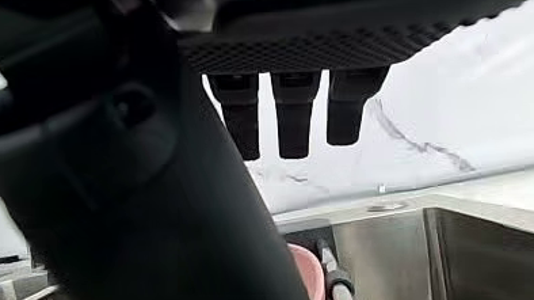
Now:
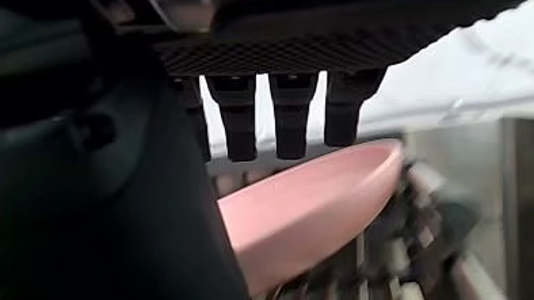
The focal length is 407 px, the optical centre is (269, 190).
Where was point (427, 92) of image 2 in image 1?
[354, 177]
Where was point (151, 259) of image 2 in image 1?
on the gripper
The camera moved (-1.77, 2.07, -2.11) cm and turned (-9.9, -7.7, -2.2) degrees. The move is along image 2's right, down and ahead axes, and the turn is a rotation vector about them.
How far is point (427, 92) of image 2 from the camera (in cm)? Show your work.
In image 1: (354, 177)
Lens distortion: small
With the camera's turn undone = (354, 177) rotated by (9.9, 7.7, 2.2) degrees = (418, 108)
Disparity in y = 108 − 92 = 16 px
Pixels from centre = 108 − 190 = -82 px
Depth = (focal length × move down − pixels from centre × move ahead) ÷ disparity = (407 × 2.07 − (-82) × (-2.11)) ÷ 16 = (842.49 − 173.02) ÷ 16 = 669.47 ÷ 16 = 41.8 cm
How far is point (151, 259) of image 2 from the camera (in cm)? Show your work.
In image 1: it moves with the camera, so can't triangulate
Depth ≈ 5.6 cm
